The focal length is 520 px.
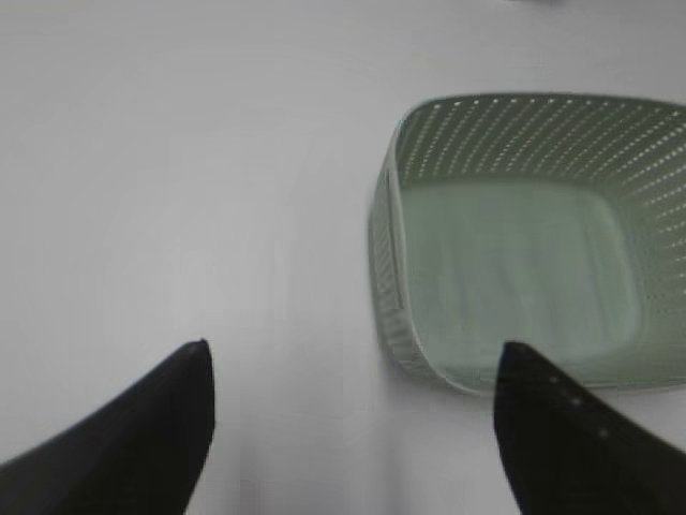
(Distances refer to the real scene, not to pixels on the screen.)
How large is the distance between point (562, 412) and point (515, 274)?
270 millimetres

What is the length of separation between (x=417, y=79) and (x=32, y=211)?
269mm

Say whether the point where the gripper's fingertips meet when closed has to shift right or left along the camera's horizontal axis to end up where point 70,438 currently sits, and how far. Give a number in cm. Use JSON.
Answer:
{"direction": "left", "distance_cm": 4.3}

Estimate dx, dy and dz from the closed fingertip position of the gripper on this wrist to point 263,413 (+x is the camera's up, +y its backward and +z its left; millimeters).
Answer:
(-64, -179, 49)

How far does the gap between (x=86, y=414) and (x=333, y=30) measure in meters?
0.300

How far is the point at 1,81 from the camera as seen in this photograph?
13.37 inches

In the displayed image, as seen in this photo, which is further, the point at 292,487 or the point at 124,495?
the point at 292,487

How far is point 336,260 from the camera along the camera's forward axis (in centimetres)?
33.3

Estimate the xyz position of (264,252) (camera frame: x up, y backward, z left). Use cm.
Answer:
(-0.6, -32.8, 5.1)

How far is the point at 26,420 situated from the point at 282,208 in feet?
0.599

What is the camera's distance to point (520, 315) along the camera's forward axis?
1.111ft

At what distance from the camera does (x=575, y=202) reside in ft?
1.207

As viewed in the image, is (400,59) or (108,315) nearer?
(108,315)

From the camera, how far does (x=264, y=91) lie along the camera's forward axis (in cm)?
36.5

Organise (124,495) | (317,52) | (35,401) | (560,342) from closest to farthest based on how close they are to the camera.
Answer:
(124,495) → (35,401) → (560,342) → (317,52)

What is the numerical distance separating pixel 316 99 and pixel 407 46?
0.279 feet

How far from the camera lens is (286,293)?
1.057 ft

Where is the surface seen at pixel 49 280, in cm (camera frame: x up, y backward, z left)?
(-2.2, -30.5, 17.0)

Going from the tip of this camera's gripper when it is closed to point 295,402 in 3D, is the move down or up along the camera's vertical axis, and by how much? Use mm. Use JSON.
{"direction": "down", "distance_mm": 60}

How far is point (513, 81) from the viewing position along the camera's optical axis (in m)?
0.400

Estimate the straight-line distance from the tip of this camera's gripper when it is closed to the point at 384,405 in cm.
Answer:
20.1

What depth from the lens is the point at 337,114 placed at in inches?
14.46

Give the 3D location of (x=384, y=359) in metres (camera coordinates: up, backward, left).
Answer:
(-0.071, -0.318, -0.023)

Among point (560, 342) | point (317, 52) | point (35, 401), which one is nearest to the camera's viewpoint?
point (35, 401)

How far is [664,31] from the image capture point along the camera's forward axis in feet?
1.441

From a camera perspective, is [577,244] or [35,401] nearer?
[35,401]

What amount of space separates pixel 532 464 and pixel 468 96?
21.0 centimetres
